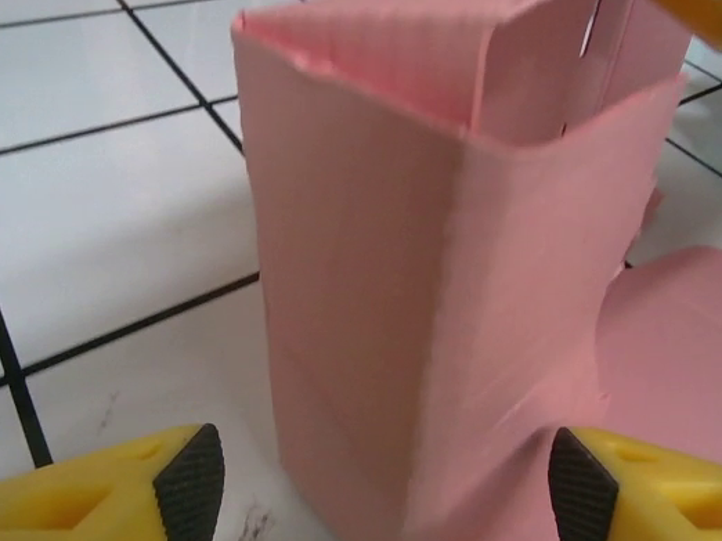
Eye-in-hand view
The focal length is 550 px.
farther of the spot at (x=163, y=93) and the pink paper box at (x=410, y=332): The spot at (x=163, y=93)
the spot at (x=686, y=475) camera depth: 7 centimeters
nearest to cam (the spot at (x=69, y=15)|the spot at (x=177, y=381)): The spot at (x=177, y=381)
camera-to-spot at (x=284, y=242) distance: 8 centimeters
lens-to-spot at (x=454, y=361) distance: 6 centimeters
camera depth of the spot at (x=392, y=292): 6 centimeters
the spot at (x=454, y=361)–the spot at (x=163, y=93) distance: 23 centimeters
